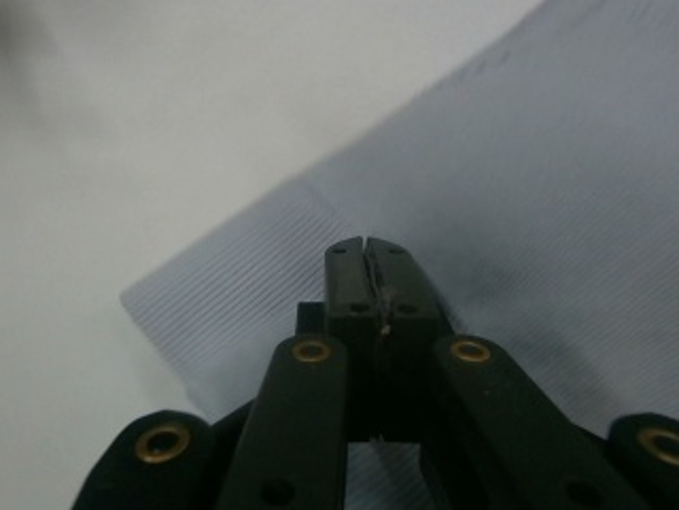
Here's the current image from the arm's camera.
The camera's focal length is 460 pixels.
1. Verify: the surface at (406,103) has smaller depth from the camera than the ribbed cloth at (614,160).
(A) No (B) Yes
A
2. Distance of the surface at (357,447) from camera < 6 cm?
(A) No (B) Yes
A
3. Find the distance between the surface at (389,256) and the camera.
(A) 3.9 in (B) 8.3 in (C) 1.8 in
A
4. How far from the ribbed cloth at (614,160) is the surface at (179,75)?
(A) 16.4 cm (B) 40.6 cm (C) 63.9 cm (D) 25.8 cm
A
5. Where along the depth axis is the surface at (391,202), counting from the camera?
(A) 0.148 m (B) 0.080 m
A
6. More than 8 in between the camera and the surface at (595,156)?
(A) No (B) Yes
A
